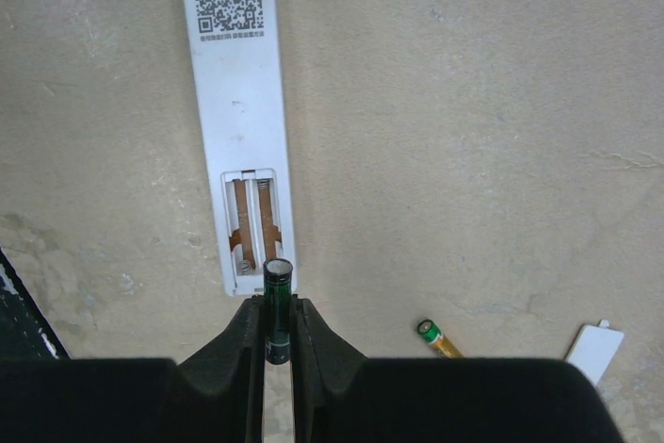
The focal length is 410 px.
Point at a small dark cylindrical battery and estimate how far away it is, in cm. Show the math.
Location: (278, 269)
Edge pixels: (277, 258), (277, 364)
Span in pixels = 364 − 258 = 106 px
Actual span ≈ 3.7 cm
Depth = focal length × actual span / span in pixels = 410 × 3.7 / 106 = 14.3 cm
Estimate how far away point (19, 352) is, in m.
0.229
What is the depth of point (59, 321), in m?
0.225
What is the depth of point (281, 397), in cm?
24.3
